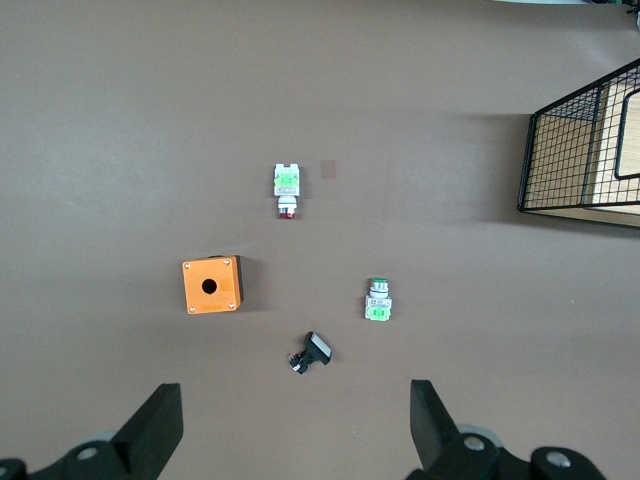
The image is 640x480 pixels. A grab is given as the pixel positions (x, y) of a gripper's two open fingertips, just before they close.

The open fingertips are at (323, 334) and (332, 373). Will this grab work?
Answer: No

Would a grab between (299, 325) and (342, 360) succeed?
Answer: Yes

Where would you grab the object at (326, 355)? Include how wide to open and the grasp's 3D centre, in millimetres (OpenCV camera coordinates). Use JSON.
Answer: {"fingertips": [[298, 333], [332, 364]], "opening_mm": 74, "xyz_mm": [-12, 168, 622]}

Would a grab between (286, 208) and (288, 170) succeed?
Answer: No

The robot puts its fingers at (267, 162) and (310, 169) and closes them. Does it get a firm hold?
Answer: Yes

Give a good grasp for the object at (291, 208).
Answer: [[269, 191], [305, 191]]

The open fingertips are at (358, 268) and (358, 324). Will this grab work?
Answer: No

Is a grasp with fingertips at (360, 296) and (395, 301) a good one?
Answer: Yes

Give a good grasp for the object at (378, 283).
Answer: [[360, 295], [395, 300]]

